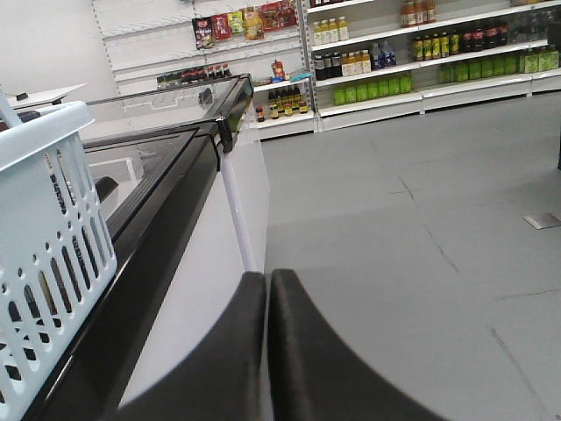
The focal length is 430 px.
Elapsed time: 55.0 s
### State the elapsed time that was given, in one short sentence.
The elapsed time is 55.0 s.

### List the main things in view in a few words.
Slotted basket, black-edged counter, shelves, bottles, hanging packets, floor

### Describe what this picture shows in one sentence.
A store-like room with a grey floor has a pale slotted basket and a black-edged white unit on the left, and white shelves of bottles and packets along the back.

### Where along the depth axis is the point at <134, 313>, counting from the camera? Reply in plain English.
0.40 m.

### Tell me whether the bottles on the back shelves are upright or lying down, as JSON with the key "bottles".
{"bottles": "upright"}

